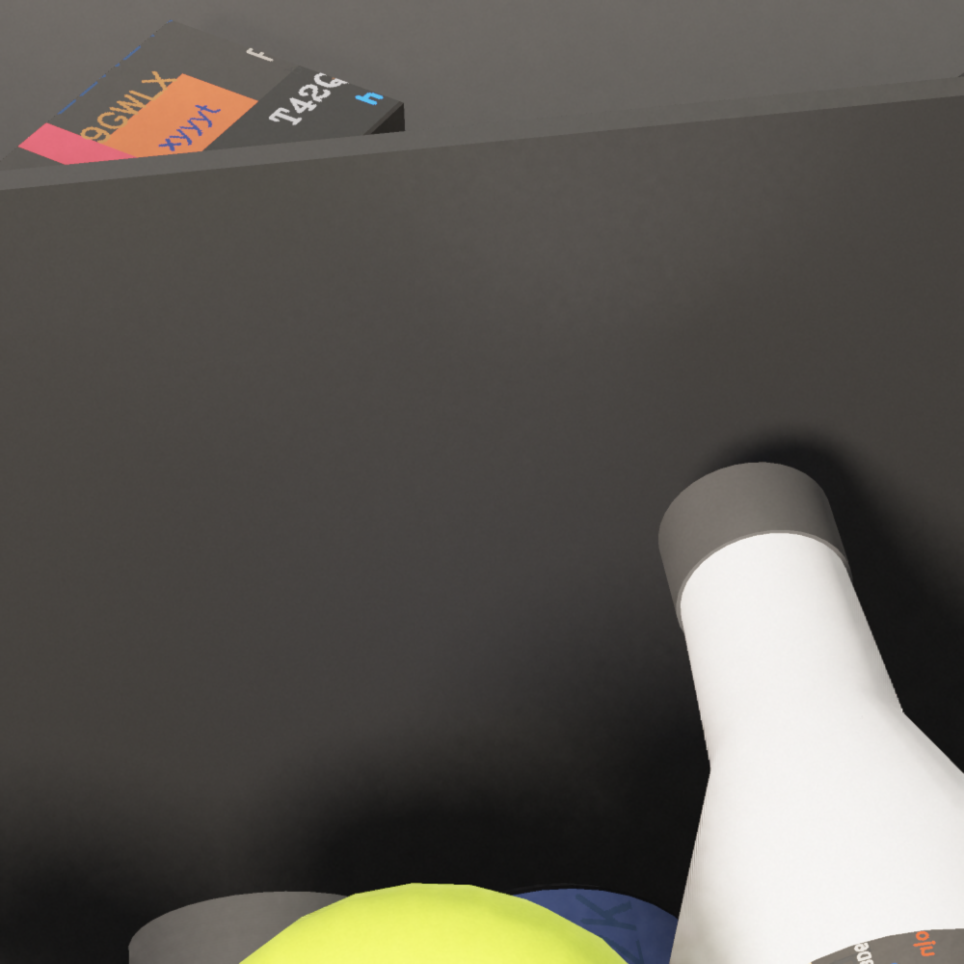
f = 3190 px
Give the depth of pixel x=362, y=804 relative to the camera. Measure in cm.
about 61.4 cm
Compute the depth of pixel x=581, y=795 in camera coordinates. Measure in cm.
about 62.2 cm
In this picture, how far from the camera is pixel x=475, y=602? Measure in cm.
about 58.2 cm
Determine the additional camera distance of pixel x=526, y=22 over pixel x=97, y=221. Measure in cm.
about 41.2 cm
Say the depth of pixel x=571, y=759. Measure in cm.
about 61.4 cm
From this vantage point, how far off is pixel x=715, y=330? Measure in cm.
about 54.6 cm
